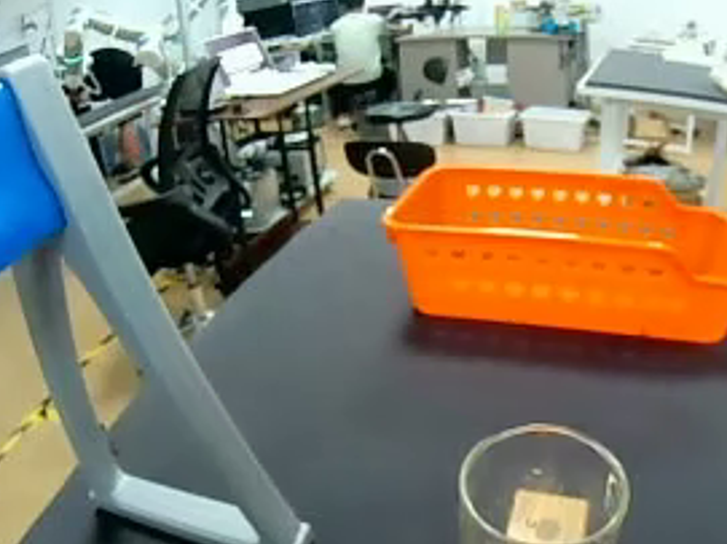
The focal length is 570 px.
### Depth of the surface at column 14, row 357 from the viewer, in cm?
About 220.9 centimetres.

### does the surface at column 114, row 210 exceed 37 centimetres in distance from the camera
No.

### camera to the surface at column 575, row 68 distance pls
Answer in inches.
147.4 inches from the camera.

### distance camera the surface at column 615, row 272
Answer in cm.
Somewhere near 38.5 centimetres.

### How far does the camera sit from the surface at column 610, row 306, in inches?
Roughly 16.0 inches.

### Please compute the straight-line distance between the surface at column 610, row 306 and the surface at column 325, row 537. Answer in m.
approx 0.269 metres

